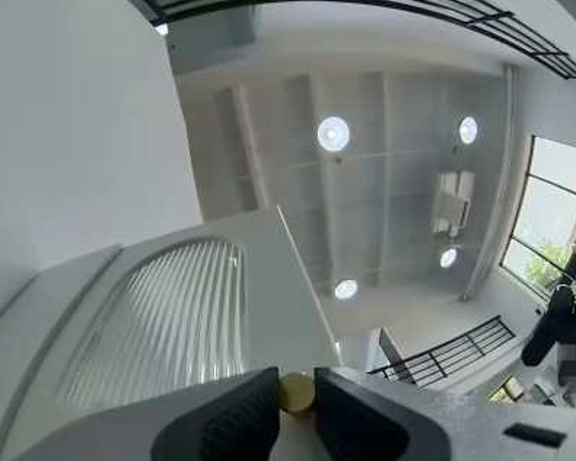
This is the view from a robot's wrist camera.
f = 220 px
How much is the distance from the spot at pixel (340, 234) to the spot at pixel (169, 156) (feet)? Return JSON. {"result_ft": 13.9}
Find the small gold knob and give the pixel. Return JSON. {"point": [296, 394]}
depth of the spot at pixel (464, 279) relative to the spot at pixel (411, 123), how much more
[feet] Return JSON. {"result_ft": 2.7}
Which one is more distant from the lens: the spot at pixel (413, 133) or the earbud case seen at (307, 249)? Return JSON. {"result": null}
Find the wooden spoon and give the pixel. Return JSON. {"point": null}
